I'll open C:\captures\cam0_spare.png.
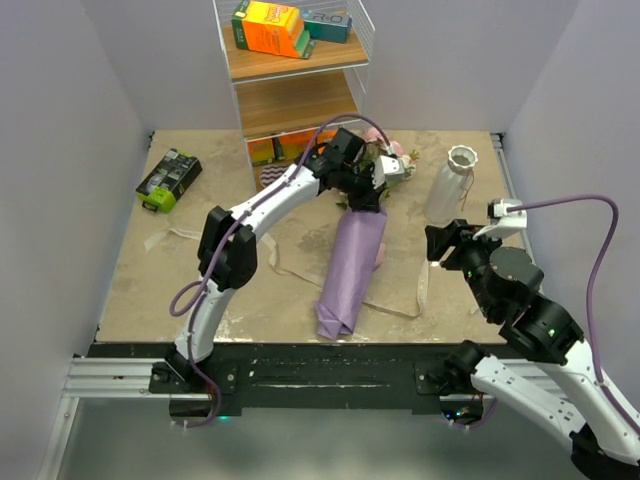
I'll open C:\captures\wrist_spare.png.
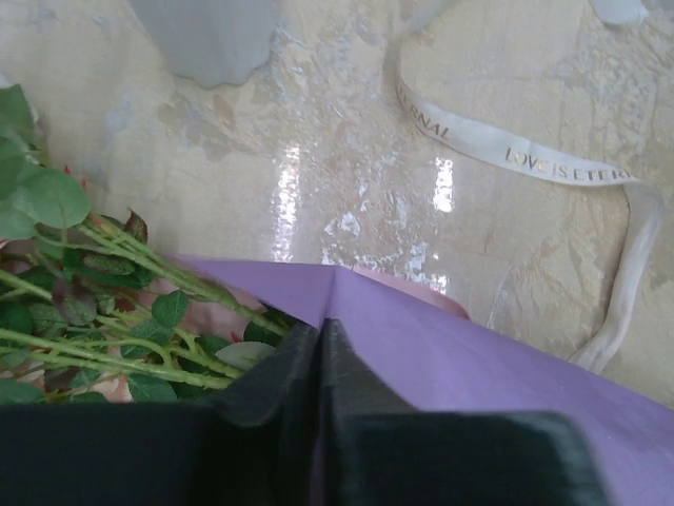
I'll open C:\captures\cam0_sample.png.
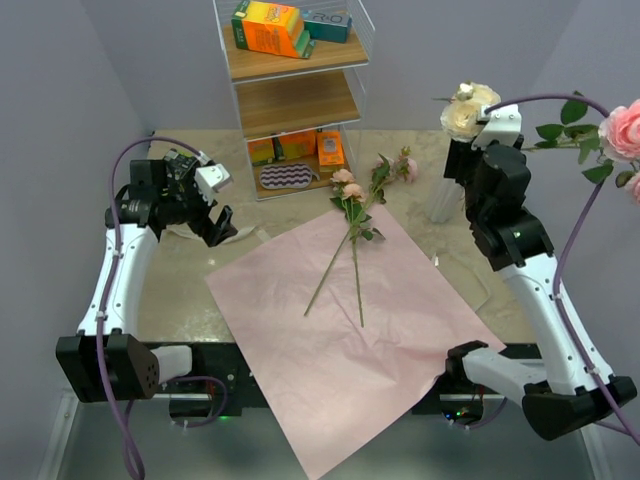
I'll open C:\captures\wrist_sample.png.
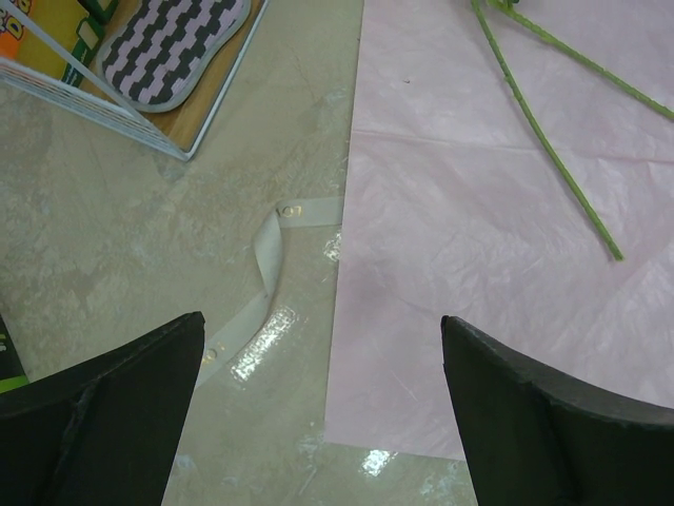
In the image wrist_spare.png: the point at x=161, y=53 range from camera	26.2 centimetres
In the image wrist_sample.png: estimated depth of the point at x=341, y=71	37.5 centimetres
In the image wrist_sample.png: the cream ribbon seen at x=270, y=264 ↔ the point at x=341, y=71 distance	18.9 centimetres
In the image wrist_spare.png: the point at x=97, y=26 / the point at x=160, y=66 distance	5.2 centimetres
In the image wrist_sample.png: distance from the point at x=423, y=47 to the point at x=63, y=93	30.8 centimetres
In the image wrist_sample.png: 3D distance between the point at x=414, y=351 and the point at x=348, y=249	10.3 centimetres
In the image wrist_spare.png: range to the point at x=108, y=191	27.6 centimetres
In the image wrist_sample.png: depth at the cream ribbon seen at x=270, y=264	34.0 centimetres
